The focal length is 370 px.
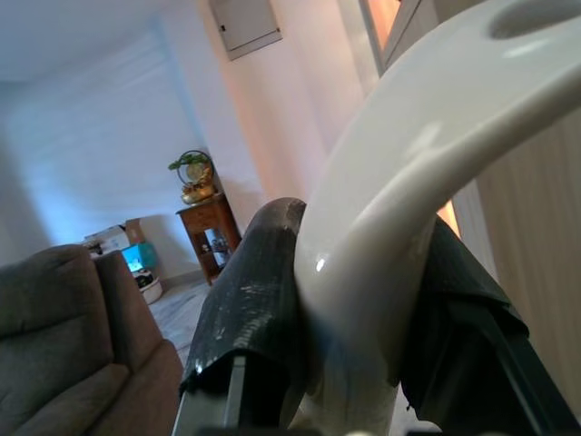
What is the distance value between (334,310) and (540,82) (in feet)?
0.159

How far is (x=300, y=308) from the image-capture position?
6.0 cm

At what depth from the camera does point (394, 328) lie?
0.203 feet

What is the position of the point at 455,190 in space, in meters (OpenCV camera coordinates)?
(0.028, -0.004, 0.063)

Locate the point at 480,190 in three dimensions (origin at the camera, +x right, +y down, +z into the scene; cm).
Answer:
(46.9, -5.4, 90.4)

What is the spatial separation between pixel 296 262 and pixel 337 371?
0.021 metres

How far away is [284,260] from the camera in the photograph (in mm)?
62

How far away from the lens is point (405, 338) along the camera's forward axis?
65 millimetres

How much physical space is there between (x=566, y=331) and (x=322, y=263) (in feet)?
3.987

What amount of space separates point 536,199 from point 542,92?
100.0 centimetres

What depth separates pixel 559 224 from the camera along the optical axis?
2.944ft

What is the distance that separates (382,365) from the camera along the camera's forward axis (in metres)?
0.066

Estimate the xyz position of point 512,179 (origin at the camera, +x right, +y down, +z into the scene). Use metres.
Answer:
(0.536, -0.079, 0.884)

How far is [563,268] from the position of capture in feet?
3.042

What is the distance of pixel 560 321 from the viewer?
971 millimetres

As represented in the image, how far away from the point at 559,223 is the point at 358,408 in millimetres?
1049

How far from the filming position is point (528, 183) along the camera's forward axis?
0.881 metres
